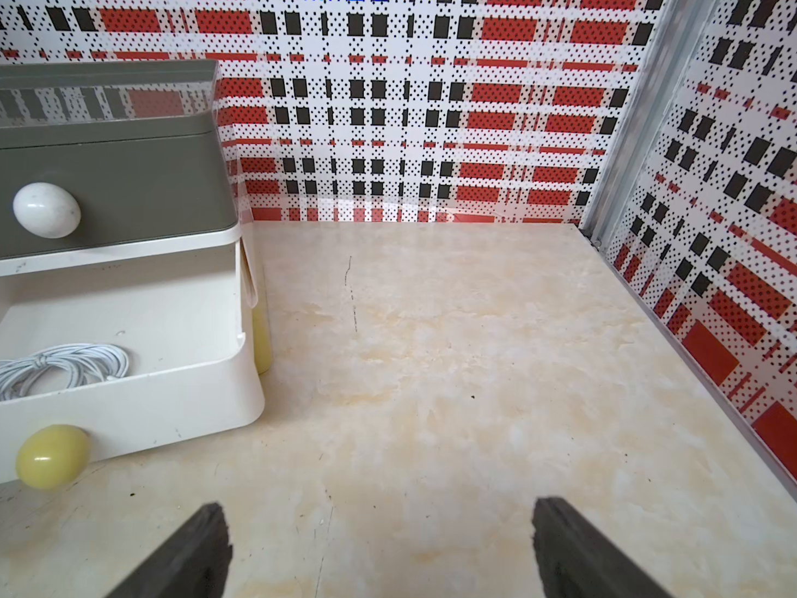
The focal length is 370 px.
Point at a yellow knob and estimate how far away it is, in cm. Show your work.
Position in the image: (54, 452)
Endpoints: (42, 429), (63, 484)
Span in pixels = √((63 - 42)² + (484 - 429)²) = 59 px
True span ≈ 2.8 cm
Distance = focal length · true span / span in pixels = 370 · 2.8 / 59 = 17.6 cm
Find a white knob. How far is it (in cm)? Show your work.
Position in the image: (46, 209)
Endpoints: (35, 233), (58, 186)
Span in pixels = √((58 - 35)² + (233 - 186)²) = 52 px
True span ≈ 2.8 cm
Distance = focal length · true span / span in pixels = 370 · 2.8 / 52 = 19.9 cm
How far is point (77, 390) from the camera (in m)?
0.182
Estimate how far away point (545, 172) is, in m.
0.578
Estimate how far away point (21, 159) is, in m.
0.205
